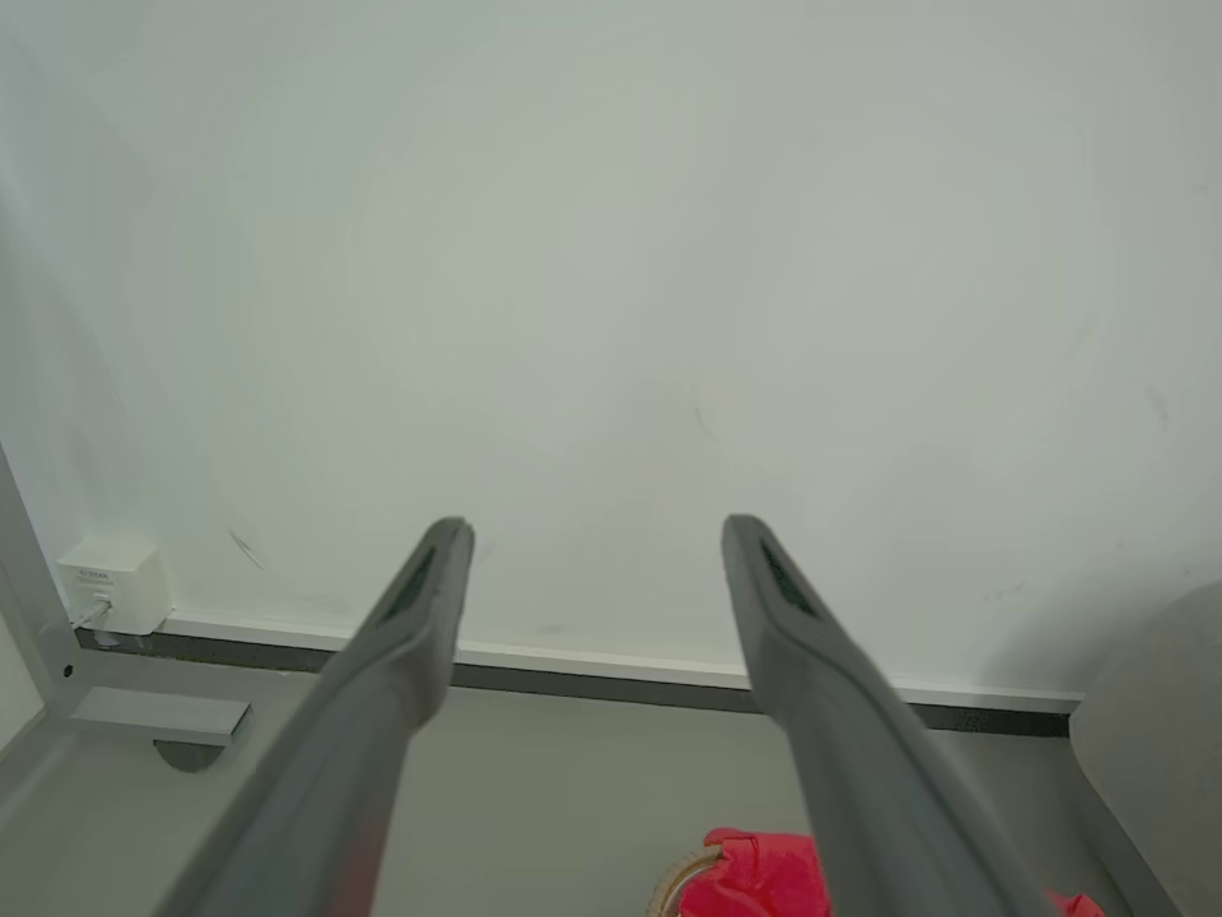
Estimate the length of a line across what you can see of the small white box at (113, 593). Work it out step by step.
Physical size ≈ 10.5 cm
Opposite edges: (113, 539), (113, 631)
Apparent size = 631 − 539 = 92 px
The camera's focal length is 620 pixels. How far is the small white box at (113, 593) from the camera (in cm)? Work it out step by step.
Distance from the camera = focal length × physical size ÷ apparent size = 620 × 10.5 ÷ 92 = 70.8 cm
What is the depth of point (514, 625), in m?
0.727
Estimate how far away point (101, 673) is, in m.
0.715
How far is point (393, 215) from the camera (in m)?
0.523
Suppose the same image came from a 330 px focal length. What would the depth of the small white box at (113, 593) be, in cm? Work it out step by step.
Distance from the camera = focal length × physical size ÷ apparent size = 330 × 10.5 ÷ 92 = 37.7 cm
